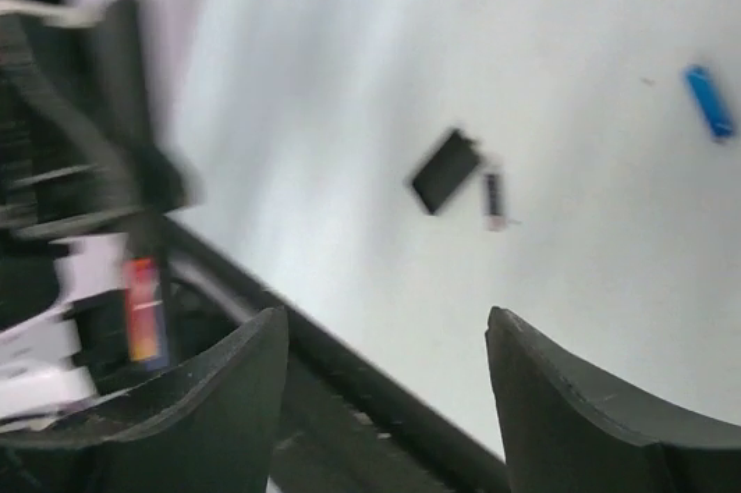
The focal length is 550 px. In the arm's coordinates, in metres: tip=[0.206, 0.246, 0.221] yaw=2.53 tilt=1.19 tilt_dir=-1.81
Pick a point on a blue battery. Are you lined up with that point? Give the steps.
Blue battery: at (698, 77)
Where the gripper would land, going straight down: (646, 331)
Gap right in the image ≈ 0.041 m
Gap up in the image ≈ 0.129 m
Image right, in the arm's axes = (cos(yaw), sin(yaw)) = (cos(2.53), sin(2.53)) = (-0.819, 0.574)
Image up, in the arm's axes = (-sin(yaw), cos(yaw)) = (-0.574, -0.819)
Move = gap right × image right + gap up × image up = 0.041 × (-0.819, 0.574) + 0.129 × (-0.574, -0.819) = (-0.108, -0.082) m
Goal = tip + move = (0.206, 0.246) + (-0.108, -0.082) = (0.098, 0.164) m
Length of the move = √((-0.108)² + (-0.082)²) = 0.136 m
Lined up (within 0.02 m)? 0.136 ≥ 0.02, so no
